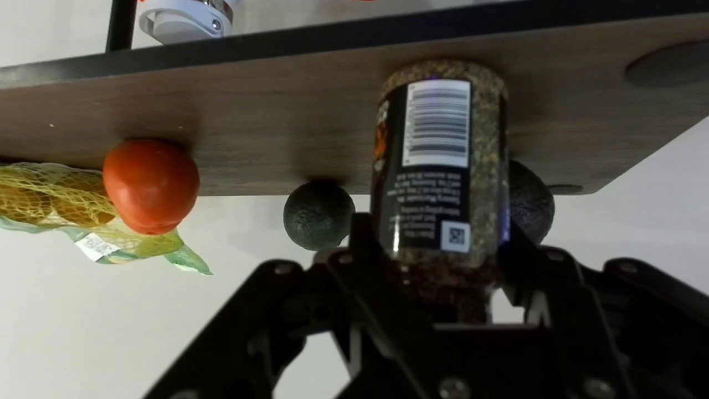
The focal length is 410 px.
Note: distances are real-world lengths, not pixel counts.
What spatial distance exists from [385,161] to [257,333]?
0.078 metres

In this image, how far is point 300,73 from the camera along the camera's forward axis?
0.542 feet

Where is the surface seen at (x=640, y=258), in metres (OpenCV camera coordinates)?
(0.333, 0.068, 0.477)

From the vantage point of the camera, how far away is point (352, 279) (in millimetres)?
114

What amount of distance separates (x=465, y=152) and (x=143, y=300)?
25.11 inches

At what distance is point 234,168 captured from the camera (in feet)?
1.121

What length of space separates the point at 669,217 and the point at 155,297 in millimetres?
700

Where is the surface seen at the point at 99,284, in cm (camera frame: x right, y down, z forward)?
(-41.0, 13.4, 64.9)

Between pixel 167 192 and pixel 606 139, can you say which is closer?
pixel 606 139

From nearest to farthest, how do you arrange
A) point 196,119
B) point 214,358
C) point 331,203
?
point 214,358 < point 196,119 < point 331,203

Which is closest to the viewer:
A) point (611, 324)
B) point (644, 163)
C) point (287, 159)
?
point (611, 324)

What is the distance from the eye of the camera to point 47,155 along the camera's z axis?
326 mm

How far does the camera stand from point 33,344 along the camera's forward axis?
67.9 cm

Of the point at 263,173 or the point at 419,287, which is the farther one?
the point at 263,173

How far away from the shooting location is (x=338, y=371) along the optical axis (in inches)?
21.78

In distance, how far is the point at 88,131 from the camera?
0.258 meters

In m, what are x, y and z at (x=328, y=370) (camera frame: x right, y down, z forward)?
(-0.039, 0.232, 0.556)

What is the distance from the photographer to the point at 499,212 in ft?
0.458

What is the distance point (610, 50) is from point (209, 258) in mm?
580

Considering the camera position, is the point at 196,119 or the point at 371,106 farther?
the point at 196,119

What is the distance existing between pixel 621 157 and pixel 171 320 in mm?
613

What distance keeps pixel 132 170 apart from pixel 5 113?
2.77 inches

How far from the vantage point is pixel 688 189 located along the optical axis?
0.465 m
